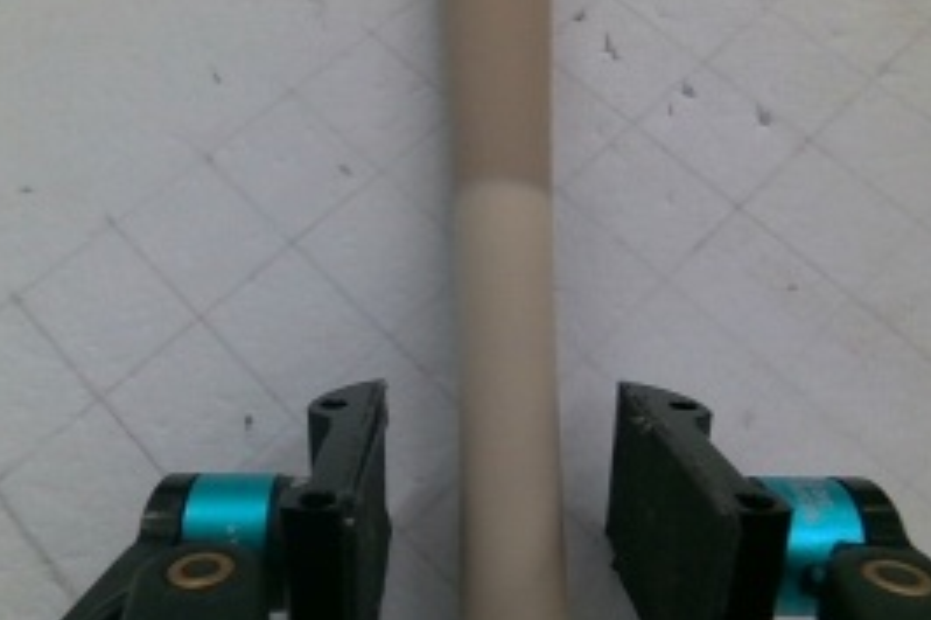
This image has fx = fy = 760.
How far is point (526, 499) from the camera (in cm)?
9.1
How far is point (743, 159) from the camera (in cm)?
13.1
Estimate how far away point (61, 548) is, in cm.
10.9
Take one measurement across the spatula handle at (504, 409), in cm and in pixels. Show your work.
Real size ≈ 1.3 cm
Edges: (461, 410), (559, 408)
Size in pixels = √((559 − 461)² + (410 − 408)²) = 98 px
